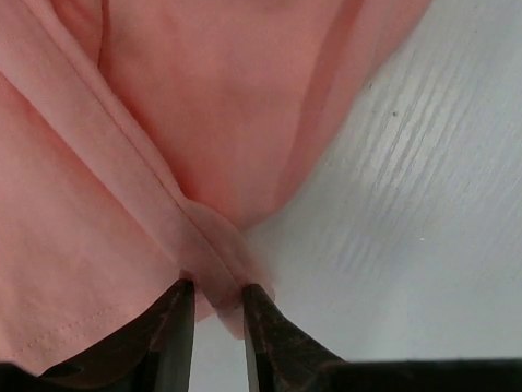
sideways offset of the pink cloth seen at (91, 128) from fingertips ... Left: 3 centimeters
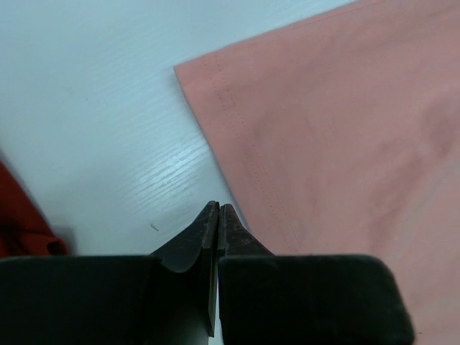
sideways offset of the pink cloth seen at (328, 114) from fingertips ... Right: 7 centimeters
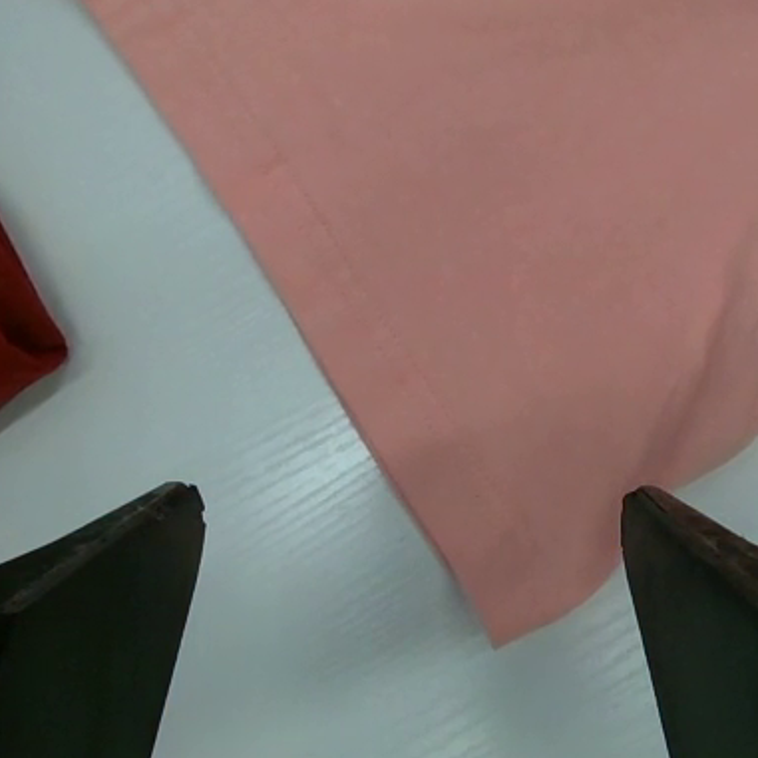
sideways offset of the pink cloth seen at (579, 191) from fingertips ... Right: 5 centimeters
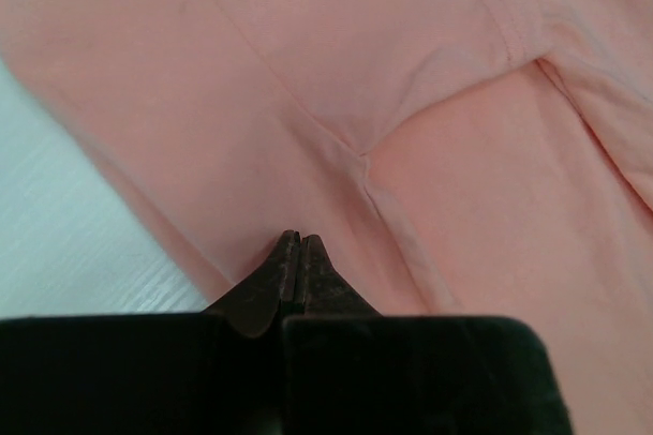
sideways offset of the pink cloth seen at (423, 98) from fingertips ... Right: 5 centimeters
